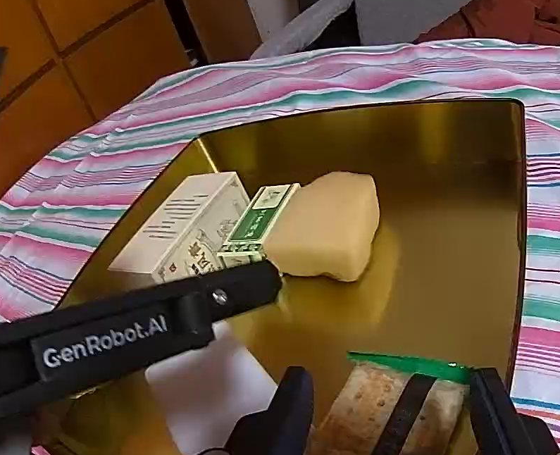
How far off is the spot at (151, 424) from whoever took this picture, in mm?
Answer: 230 millimetres
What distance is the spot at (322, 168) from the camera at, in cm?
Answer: 34 centimetres
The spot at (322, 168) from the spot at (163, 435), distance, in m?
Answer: 0.23 metres
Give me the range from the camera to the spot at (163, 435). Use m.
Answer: 0.22 metres
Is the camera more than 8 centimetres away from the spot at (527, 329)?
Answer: yes
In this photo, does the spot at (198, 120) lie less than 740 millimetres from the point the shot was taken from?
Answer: yes
